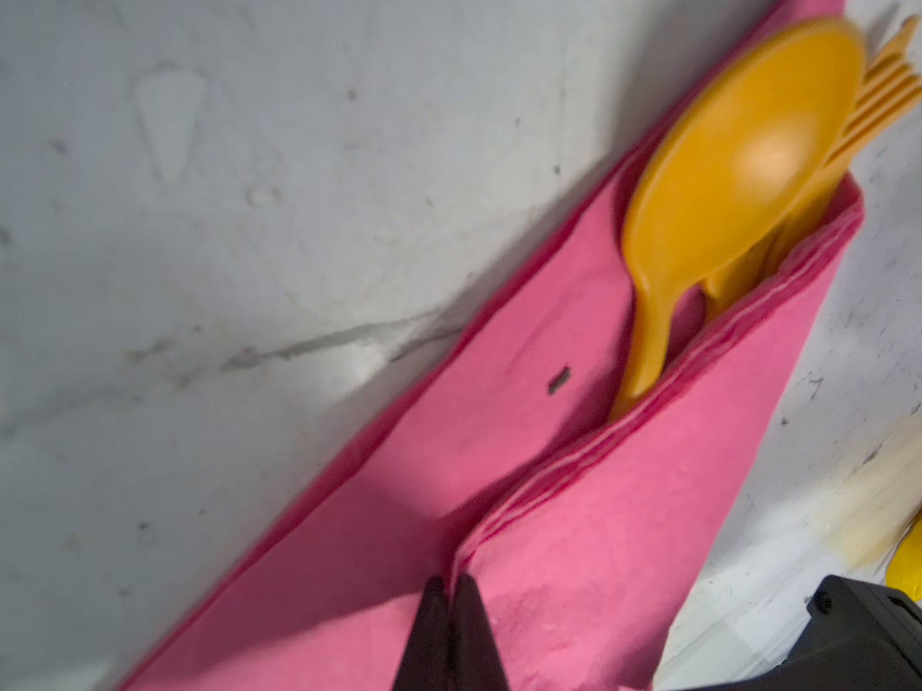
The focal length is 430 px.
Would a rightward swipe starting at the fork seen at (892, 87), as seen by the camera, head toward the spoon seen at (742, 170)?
no
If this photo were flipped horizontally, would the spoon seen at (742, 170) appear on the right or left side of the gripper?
left
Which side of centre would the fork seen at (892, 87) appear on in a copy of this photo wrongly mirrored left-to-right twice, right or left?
right
